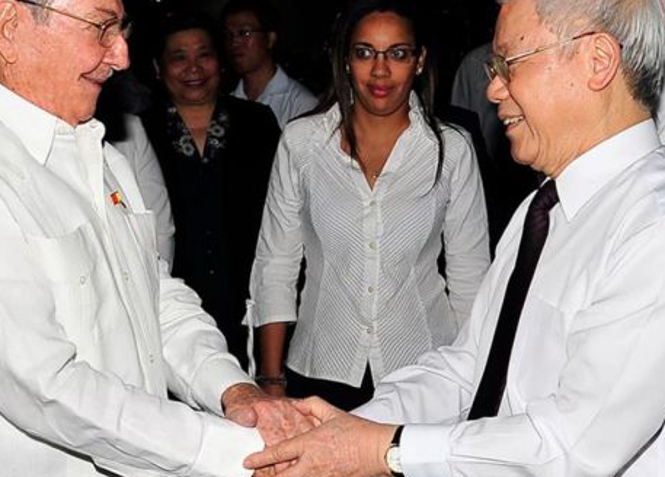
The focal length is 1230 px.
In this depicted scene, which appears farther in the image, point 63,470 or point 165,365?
point 165,365

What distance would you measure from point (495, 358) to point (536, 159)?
393 mm

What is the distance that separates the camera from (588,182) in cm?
229

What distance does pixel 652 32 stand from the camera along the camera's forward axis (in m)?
2.26

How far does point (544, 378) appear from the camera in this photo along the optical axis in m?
2.28

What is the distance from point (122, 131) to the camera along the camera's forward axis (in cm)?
440

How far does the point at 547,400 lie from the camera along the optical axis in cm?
218

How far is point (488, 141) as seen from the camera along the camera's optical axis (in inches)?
248

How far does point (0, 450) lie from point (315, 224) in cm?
180

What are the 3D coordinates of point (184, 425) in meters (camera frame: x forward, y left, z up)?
(2.40, 0.29, -0.36)

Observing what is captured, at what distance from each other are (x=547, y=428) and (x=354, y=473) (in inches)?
21.0

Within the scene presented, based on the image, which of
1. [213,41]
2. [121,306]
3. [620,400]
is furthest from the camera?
[213,41]

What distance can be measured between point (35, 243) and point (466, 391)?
1.02m

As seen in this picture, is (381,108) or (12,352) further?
(381,108)

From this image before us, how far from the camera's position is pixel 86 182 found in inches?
98.7

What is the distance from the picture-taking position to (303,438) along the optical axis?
8.74ft

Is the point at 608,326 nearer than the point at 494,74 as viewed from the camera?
Yes

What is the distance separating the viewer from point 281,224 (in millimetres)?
4073

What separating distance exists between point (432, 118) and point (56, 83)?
184 cm

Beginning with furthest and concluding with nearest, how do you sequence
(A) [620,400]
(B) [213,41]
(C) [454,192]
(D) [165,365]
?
(B) [213,41] → (C) [454,192] → (D) [165,365] → (A) [620,400]

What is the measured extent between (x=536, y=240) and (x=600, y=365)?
0.38 metres

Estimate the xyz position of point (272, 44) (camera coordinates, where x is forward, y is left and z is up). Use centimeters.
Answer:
(684, 33, 108)

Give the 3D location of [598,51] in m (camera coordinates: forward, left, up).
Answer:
(2.24, -0.48, 0.34)
